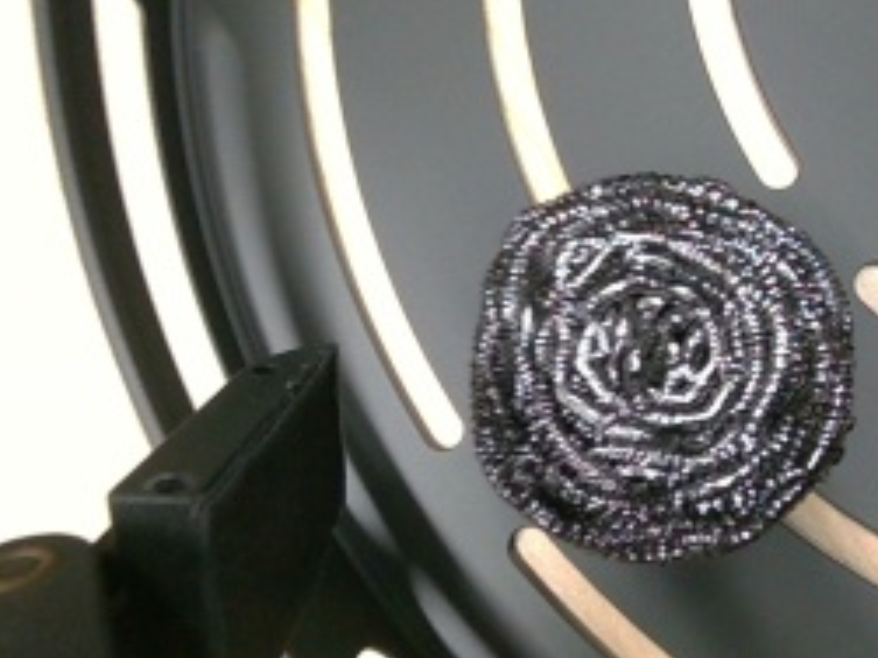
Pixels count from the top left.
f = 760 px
Query: Tell me how wide the round steel-wool scourer seen at (x=662, y=376) is.
Result: 56 mm
Query: Checking: how far is the round steel-wool scourer seen at (x=662, y=376) from my camera right now?
Result: 108 mm
